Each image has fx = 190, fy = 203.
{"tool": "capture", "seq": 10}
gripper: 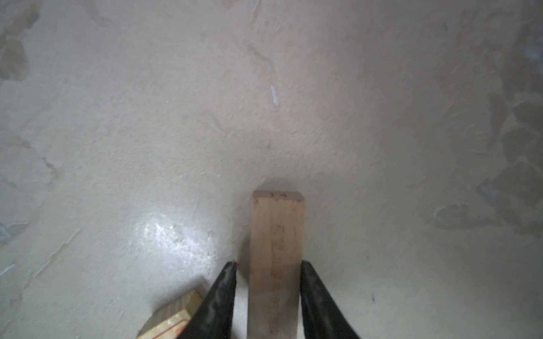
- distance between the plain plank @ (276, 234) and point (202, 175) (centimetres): 4.7
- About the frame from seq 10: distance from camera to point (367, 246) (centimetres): 10.5
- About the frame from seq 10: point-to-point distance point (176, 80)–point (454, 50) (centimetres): 14.2
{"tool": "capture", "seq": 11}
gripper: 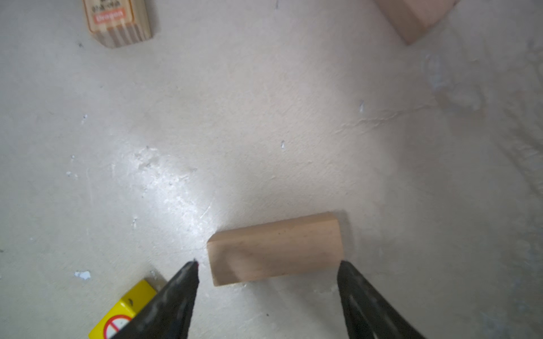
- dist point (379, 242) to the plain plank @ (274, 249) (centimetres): 6.6
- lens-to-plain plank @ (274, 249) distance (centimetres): 11.0
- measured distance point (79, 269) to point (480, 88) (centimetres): 27.5
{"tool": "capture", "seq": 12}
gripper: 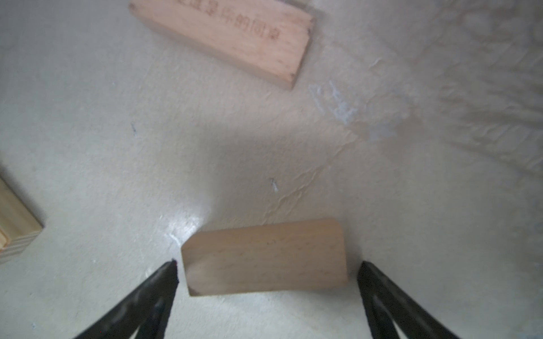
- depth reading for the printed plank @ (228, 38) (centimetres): 7.7
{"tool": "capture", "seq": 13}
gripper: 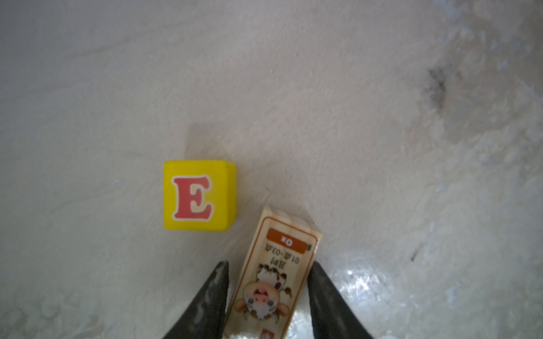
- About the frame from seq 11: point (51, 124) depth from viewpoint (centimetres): 12.5
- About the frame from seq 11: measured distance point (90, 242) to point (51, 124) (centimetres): 7.7
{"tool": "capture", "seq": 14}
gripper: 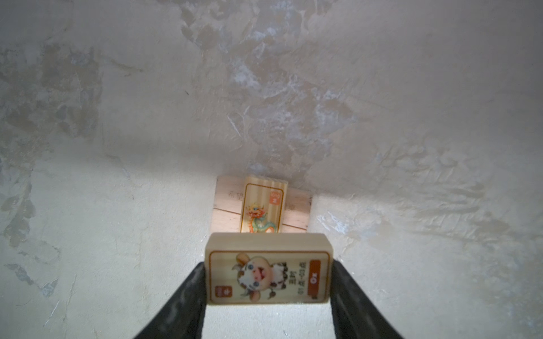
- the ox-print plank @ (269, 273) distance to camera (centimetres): 9.0
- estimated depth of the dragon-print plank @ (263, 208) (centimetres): 13.1
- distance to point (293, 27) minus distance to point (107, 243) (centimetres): -4.2
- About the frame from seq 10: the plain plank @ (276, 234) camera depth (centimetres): 8.5
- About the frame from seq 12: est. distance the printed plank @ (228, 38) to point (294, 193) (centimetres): 7.1
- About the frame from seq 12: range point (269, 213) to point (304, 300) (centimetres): 4.9
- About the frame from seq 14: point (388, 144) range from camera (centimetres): 14.2
